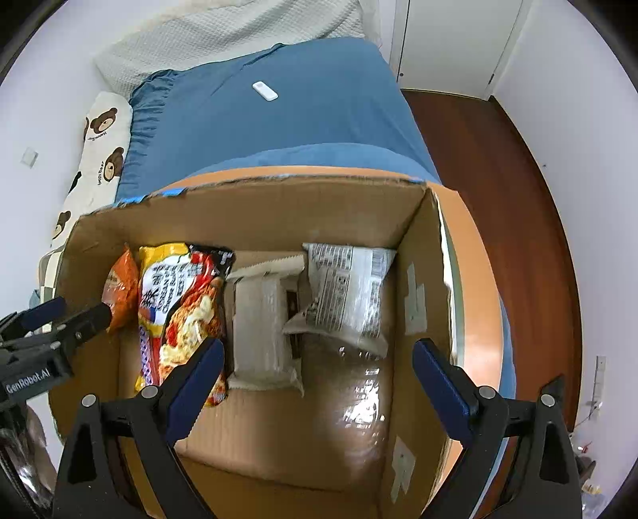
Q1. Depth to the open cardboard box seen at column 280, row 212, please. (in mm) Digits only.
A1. 161

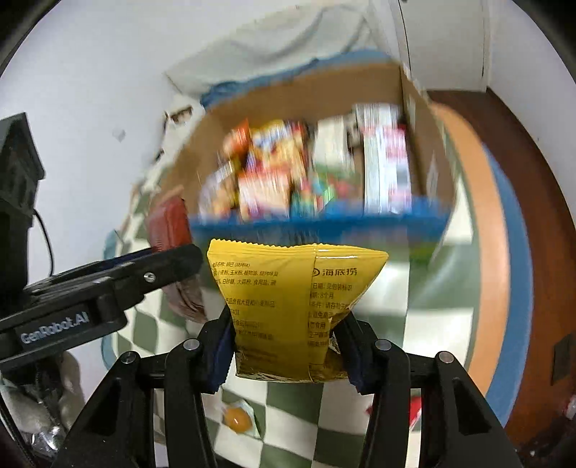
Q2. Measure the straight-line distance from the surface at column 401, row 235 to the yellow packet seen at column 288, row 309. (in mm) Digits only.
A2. 123

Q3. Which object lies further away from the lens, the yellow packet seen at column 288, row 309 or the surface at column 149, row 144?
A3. surface at column 149, row 144

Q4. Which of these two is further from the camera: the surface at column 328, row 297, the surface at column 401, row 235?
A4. surface at column 401, row 235

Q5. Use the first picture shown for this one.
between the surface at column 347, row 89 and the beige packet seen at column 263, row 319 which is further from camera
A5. surface at column 347, row 89

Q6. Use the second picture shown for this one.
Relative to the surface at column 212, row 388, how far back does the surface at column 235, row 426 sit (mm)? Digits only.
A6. 153

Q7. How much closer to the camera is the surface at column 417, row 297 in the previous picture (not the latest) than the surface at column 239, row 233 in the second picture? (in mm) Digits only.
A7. 64

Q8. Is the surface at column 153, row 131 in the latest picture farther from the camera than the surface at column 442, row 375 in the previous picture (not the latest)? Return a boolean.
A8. True

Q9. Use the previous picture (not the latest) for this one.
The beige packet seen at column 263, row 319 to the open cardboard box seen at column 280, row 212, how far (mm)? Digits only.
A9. 84

